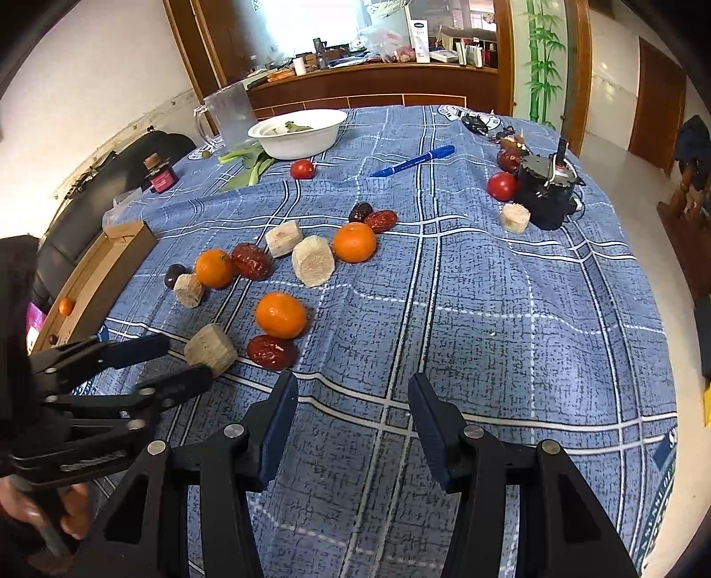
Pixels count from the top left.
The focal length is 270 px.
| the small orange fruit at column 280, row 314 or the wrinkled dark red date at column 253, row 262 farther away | the wrinkled dark red date |
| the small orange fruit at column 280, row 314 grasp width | 0.03 metres |
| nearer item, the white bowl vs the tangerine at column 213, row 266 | the tangerine |
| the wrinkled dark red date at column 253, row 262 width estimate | 0.03 metres |
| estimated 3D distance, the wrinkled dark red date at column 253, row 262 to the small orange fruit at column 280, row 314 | 0.07 metres |
